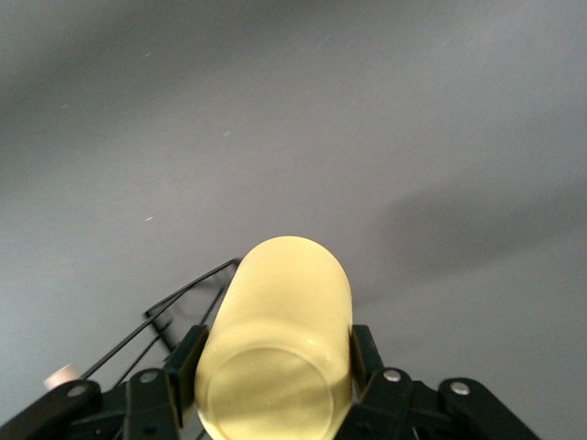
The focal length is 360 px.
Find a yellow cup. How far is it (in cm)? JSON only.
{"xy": [273, 370], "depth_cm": 11.9}
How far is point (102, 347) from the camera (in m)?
0.43
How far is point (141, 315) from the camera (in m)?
0.41
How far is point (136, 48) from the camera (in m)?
0.35
